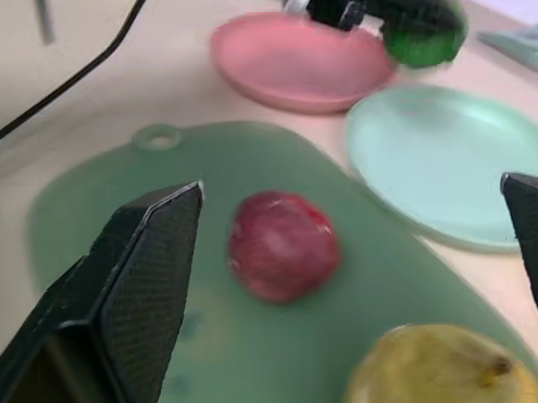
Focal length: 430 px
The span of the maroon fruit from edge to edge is 6 centimeters.
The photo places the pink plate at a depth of 46 centimeters.
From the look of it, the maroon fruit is 21 centimeters from the camera.
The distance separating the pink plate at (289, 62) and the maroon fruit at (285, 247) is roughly 29 centimeters.
